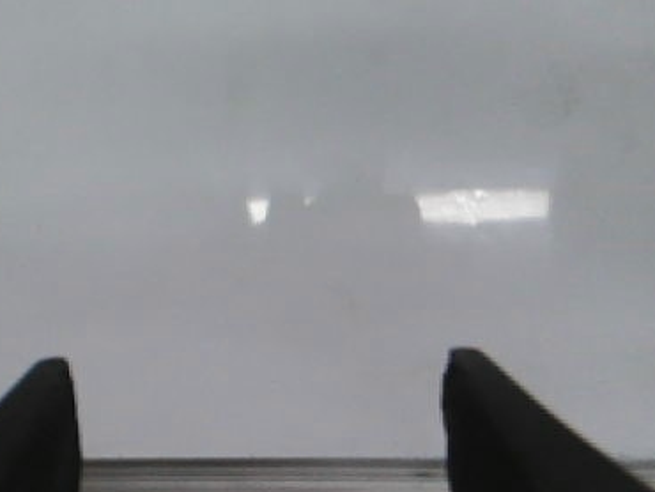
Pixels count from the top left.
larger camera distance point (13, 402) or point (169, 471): point (169, 471)
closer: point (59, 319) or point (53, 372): point (53, 372)
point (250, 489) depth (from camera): 321 mm
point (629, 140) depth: 303 mm
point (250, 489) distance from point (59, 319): 93 mm
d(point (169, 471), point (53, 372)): 229 mm
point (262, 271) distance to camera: 314 mm
